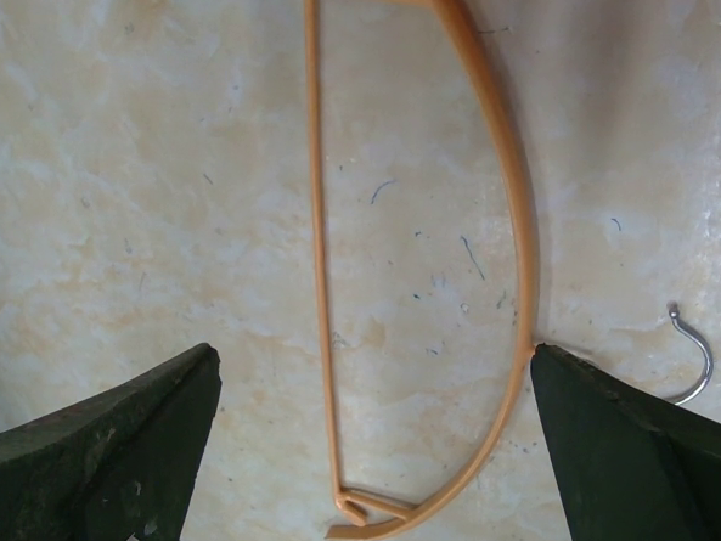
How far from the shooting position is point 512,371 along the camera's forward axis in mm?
268

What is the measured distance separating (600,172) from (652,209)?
2.7 centimetres

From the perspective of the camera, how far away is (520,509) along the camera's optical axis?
12.20 inches

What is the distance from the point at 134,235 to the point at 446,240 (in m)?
0.205

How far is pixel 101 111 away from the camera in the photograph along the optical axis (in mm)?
309

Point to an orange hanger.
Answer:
(510,192)

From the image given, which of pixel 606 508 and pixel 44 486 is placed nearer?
pixel 44 486

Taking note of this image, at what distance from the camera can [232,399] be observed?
1.231ft

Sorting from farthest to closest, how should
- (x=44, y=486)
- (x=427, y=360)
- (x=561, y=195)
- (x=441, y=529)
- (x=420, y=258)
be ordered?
1. (x=441, y=529)
2. (x=427, y=360)
3. (x=420, y=258)
4. (x=561, y=195)
5. (x=44, y=486)

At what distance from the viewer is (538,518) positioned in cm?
30.7

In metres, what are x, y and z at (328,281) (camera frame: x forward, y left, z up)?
(0.295, 0.017, -0.006)

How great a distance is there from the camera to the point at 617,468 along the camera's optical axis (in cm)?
9.3

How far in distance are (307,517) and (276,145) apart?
0.285 m

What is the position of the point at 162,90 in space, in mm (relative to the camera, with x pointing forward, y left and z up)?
(285, 104, 95)

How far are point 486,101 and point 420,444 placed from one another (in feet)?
0.675

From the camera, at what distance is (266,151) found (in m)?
0.275

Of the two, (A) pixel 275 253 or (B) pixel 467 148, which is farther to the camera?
(A) pixel 275 253

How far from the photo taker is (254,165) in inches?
11.09
